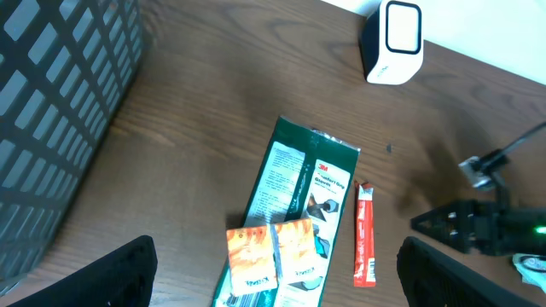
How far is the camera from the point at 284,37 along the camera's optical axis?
485 mm

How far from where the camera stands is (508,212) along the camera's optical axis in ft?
1.104

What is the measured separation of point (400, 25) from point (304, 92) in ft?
0.644

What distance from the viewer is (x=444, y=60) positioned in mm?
576

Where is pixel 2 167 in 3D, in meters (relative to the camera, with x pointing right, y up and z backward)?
(-0.180, -0.009, -0.181)

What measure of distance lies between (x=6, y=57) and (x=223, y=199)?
267mm

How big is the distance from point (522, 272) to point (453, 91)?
0.345m

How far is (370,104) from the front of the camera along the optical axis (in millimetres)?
492

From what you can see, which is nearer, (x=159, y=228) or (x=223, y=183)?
(x=159, y=228)

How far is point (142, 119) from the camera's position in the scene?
0.383m

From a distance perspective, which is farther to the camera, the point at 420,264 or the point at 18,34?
the point at 18,34

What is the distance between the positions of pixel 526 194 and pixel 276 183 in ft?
1.644

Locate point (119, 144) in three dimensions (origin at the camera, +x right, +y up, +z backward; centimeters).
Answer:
(-20.8, 1.3, -36.6)

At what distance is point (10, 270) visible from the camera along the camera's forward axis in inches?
9.66

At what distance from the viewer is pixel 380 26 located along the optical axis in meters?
0.451

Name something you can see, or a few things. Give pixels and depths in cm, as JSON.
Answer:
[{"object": "scanner", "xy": [392, 42], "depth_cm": 45.6}, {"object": "orange packets", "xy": [252, 257], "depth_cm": 33.2}, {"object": "red stick", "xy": [365, 234], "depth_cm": 40.4}]

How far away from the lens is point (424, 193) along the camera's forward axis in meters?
0.469

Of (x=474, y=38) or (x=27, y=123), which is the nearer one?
(x=27, y=123)
